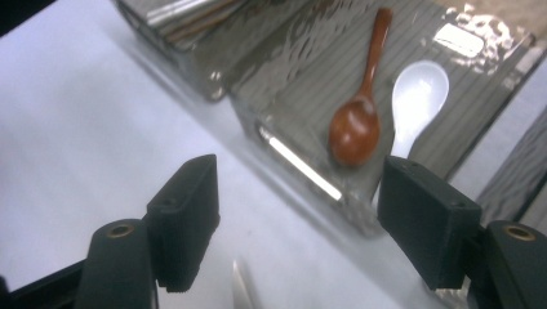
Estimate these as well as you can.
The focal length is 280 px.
**The spot at 196,188 further away than the spot at 129,130? Reply YES or NO.**
NO.

**Between the white spoon located at 412,102 and the spot at 321,147, how far is it? Use centimetres.**
Roughly 8.5 centimeters.

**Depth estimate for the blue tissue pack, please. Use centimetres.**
I don't see any blue tissue pack in this image.

